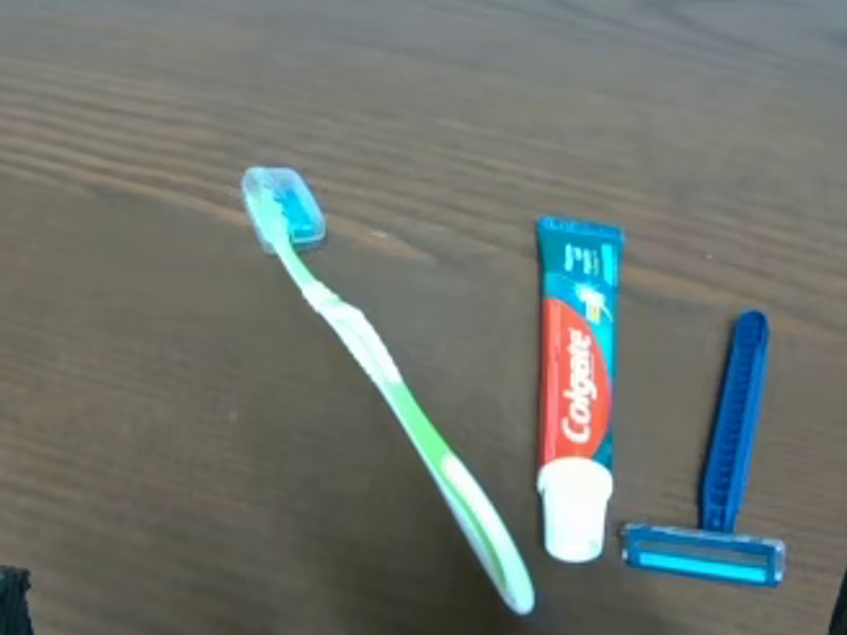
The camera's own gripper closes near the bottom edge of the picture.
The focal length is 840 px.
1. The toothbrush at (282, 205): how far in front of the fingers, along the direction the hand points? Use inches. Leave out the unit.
9.1
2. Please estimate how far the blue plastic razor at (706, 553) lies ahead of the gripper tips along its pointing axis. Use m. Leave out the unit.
0.116
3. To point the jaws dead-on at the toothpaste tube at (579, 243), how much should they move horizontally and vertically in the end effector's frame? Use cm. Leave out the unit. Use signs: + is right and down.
(6.3, 4.7)
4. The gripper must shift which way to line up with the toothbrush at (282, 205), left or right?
left
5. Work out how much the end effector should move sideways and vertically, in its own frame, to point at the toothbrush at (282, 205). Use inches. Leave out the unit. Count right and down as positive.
(-2.0, 1.2)
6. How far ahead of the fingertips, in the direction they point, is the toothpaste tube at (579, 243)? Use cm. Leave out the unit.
23.2
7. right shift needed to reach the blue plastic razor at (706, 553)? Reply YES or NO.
YES
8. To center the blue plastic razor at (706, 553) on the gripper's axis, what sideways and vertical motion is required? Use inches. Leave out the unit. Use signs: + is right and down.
(3.3, 3.8)
